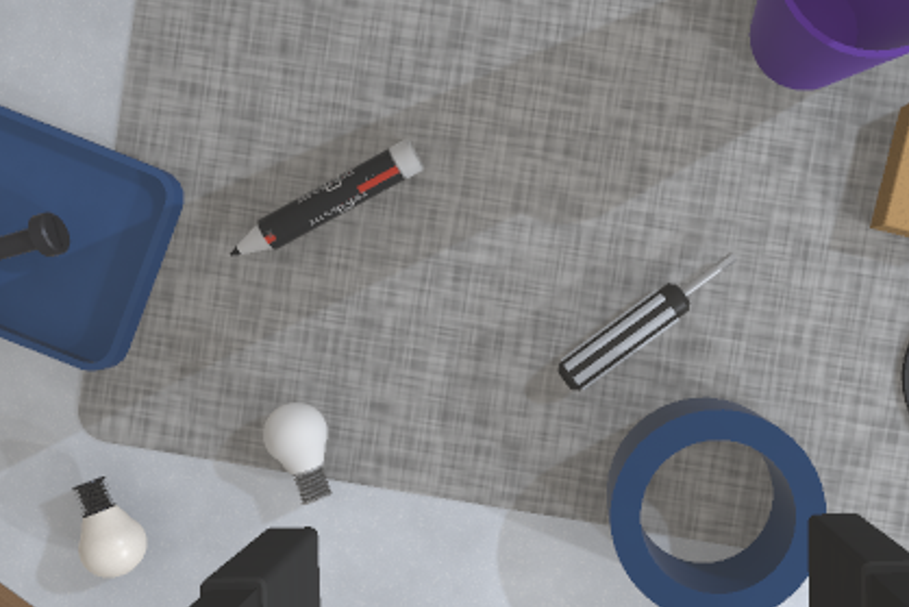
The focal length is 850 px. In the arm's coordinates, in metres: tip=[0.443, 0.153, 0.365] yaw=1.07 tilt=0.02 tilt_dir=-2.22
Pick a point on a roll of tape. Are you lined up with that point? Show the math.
Roll of tape: at (733, 575)
Going straight down, the gripper lands at: (570, 389)
Error right in the image ≈ 0.083 m
Error up in the image ≈ -0.095 m
Image right, in the arm's axes = (cos(yaw), sin(yaw)) = (cos(1.07), sin(1.07)) = (0.480, 0.877)
Image up, in the arm's axes = (-sin(yaw), cos(yaw)) = (-0.877, 0.480)
Move = error right × image right + error up × image up = 0.083 × (0.480, 0.877) + (-0.095) × (-0.877, 0.480) = (0.123, 0.027) m
Goal = tip + move = (0.443, 0.153) + (0.123, 0.027) = (0.566, 0.180) m
Length of the move = √(0.123² + 0.027²) = 0.126 m
Lined up (within 0.02 m)? 0.126 ≥ 0.02, so no
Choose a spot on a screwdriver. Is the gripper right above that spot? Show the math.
Screwdriver: at (633, 329)
Going straight down, the gripper lands at: (570, 389)
Error right in the image ≈ 0.033 m
Error up in the image ≈ 0.033 m
Image right, in the arm's axes = (cos(yaw), sin(yaw)) = (cos(1.07), sin(1.07)) = (0.480, 0.877)
Image up, in the arm's axes = (-sin(yaw), cos(yaw)) = (-0.877, 0.480)
Move = error right × image right + error up × image up = 0.033 × (0.480, 0.877) + 0.033 × (-0.877, 0.480) = (-0.013, 0.045) m
Goal = tip + move = (0.443, 0.153) + (-0.013, 0.045) = (0.430, 0.198) m
Length of the move = √((-0.013)² + 0.045²) = 0.047 m
Lined up (within 0.02 m)? 0.047 ≥ 0.02, so no
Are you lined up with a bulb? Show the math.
Bulb: at (299, 447)
Going straight down, the gripper lands at: (570, 389)
Error right in the image ≈ -0.139 m
Error up in the image ≈ -0.023 m
Image right, in the arm's axes = (cos(yaw), sin(yaw)) = (cos(1.07), sin(1.07)) = (0.480, 0.877)
Image up, in the arm's axes = (-sin(yaw), cos(yaw)) = (-0.877, 0.480)
Move = error right × image right + error up × image up = -0.139 × (0.480, 0.877) + (-0.023) × (-0.877, 0.480) = (-0.047, -0.133) m
Goal = tip + move = (0.443, 0.153) + (-0.047, -0.133) = (0.396, 0.020) m
Length of the move = √((-0.047)² + (-0.133)²) = 0.141 m
Lined up (within 0.02 m)? 0.141 ≥ 0.02, so no
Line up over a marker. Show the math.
Marker: at (331, 199)
Going straight down, the gripper lands at: (570, 389)
Error right in the image ≈ -0.122 m
Error up in the image ≈ 0.104 m
Image right, in the arm's axes = (cos(yaw), sin(yaw)) = (cos(1.07), sin(1.07)) = (0.480, 0.877)
Image up, in the arm's axes = (-sin(yaw), cos(yaw)) = (-0.877, 0.480)
Move = error right × image right + error up × image up = -0.122 × (0.480, 0.877) + 0.104 × (-0.877, 0.480) = (-0.150, -0.057) m
Goal = tip + move = (0.443, 0.153) + (-0.150, -0.057) = (0.293, 0.096) m
Length of the move = √((-0.150)² + (-0.057)²) = 0.160 m
Already lined up (within 0.02 m)? 0.160 ≥ 0.02, so no
